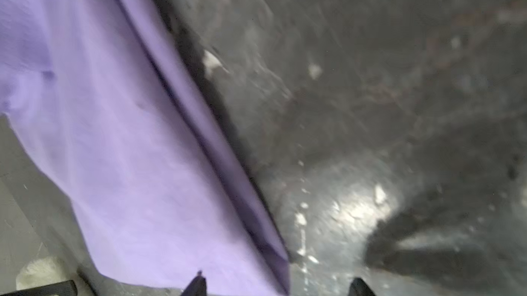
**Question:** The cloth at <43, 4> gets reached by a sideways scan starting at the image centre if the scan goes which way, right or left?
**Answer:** Left.

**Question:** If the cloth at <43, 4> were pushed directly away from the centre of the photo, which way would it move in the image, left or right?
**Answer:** Left.

